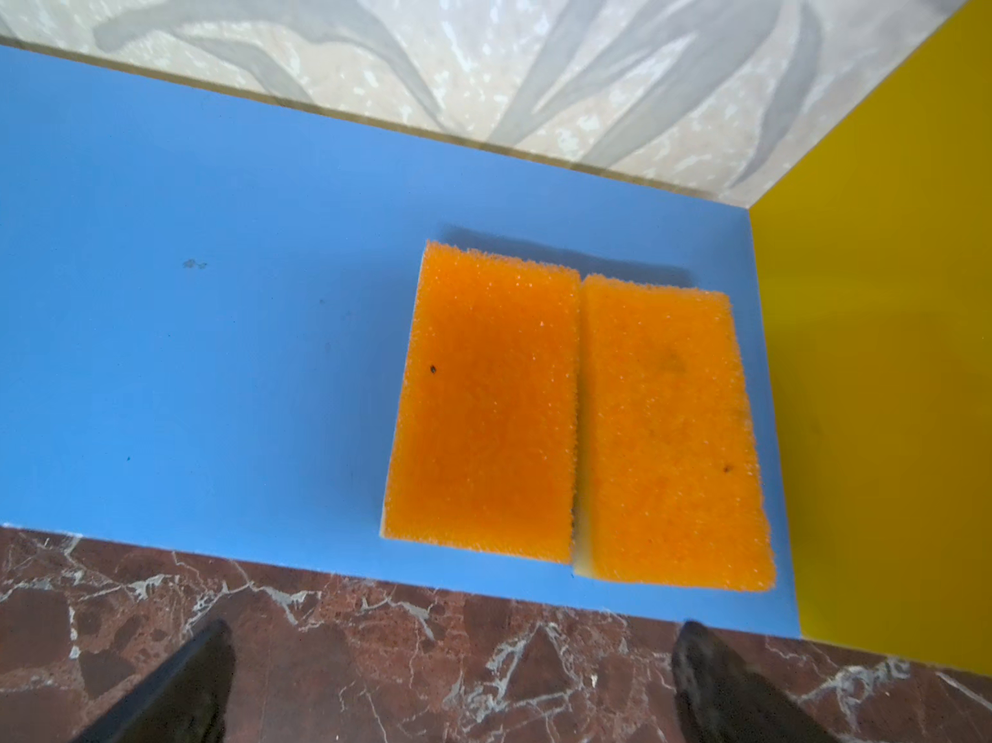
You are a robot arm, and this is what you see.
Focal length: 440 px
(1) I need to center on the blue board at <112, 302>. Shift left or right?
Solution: Left.
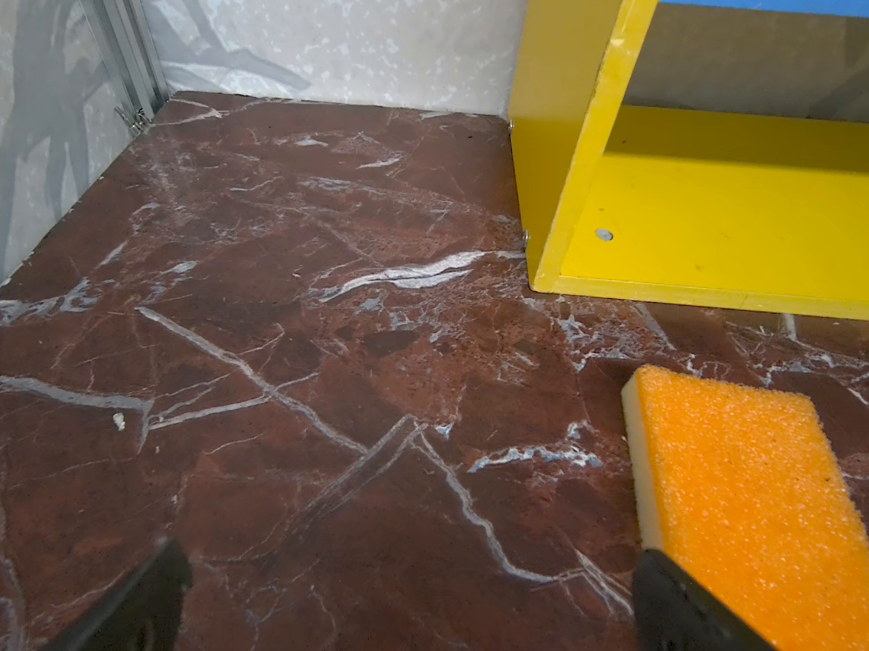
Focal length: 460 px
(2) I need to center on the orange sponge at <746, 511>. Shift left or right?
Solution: Right.
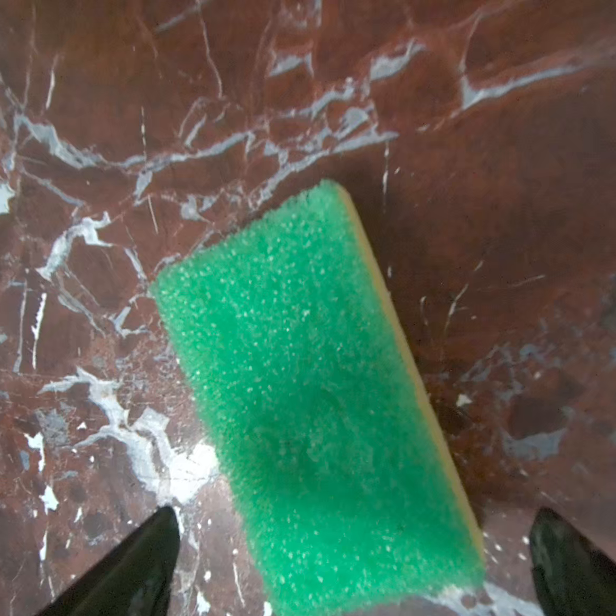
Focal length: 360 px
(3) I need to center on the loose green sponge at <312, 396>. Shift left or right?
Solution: Left.
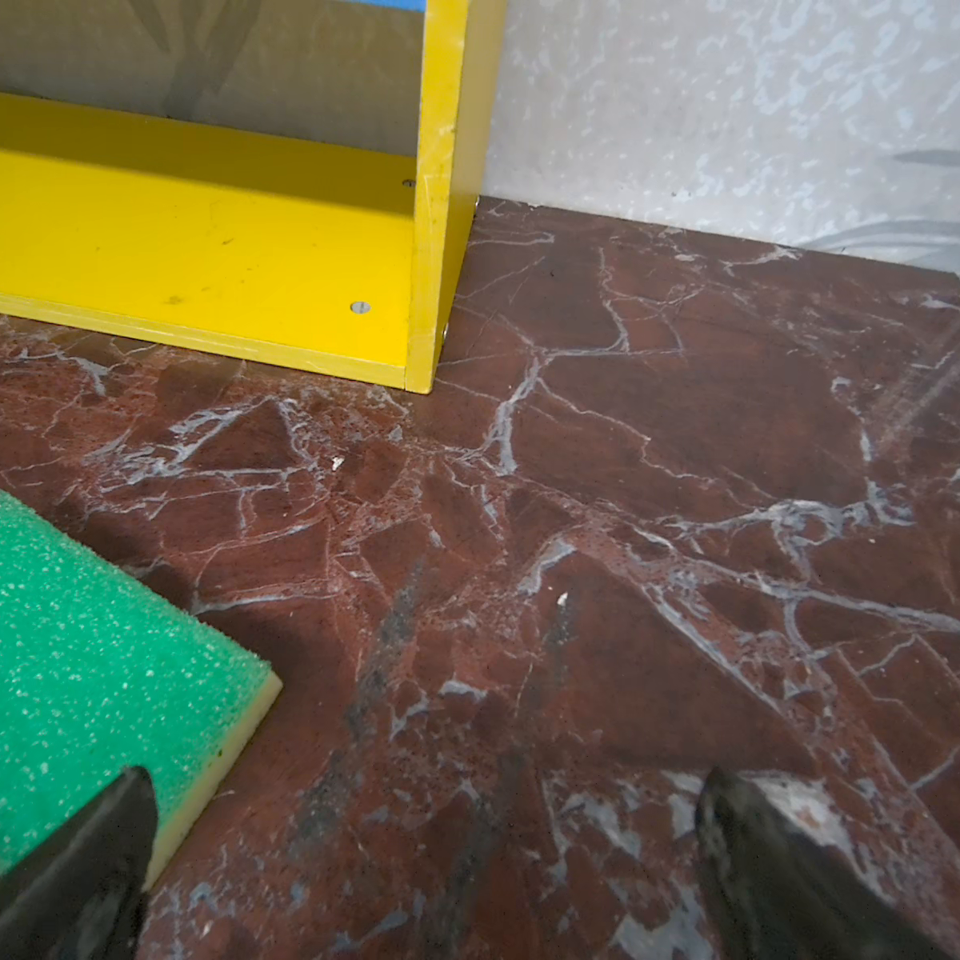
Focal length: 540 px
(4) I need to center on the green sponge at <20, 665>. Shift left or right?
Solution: Left.
